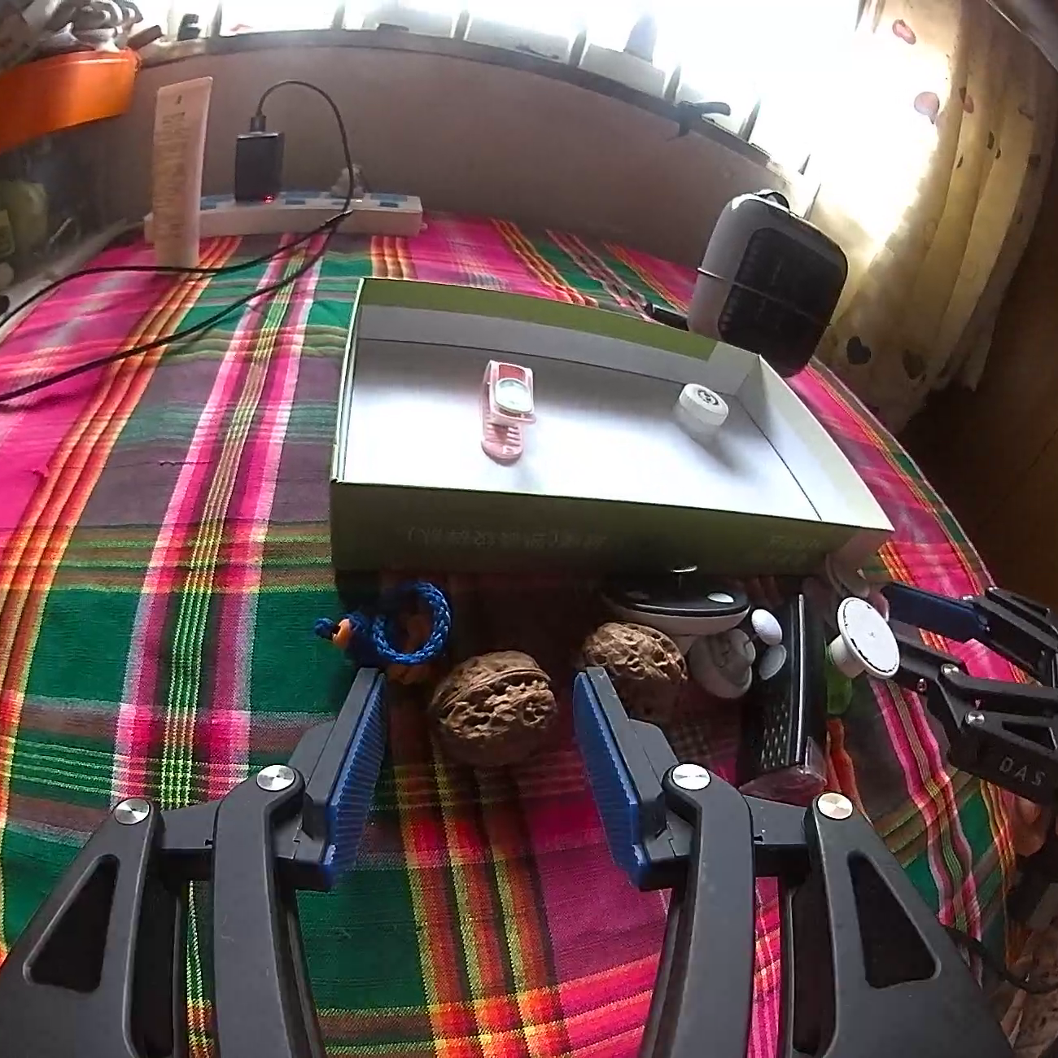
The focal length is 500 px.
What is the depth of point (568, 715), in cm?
13.3
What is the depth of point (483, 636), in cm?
14.4
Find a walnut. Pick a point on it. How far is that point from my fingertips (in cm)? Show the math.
Where the fingertips would meet: at (479, 683), depth ≈ 13.1 cm
Walnut: at (491, 710), depth ≈ 10.8 cm
Forward = object depth − fingertip depth = 10.8 − 13.1 = -2.3 cm
Right of the fingertips ≈ 0.3 cm
Down from the fingertips ≈ 0.0 cm
Straight-line distance = √(forward² + right² + down²) = √((-2.3)² + 0.3² + 0.0²) = 2.3 cm
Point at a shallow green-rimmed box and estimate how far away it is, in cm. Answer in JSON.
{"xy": [491, 519], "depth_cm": 13.4}
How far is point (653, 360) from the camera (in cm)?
26.4
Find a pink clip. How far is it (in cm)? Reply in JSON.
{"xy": [505, 391], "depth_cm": 18.5}
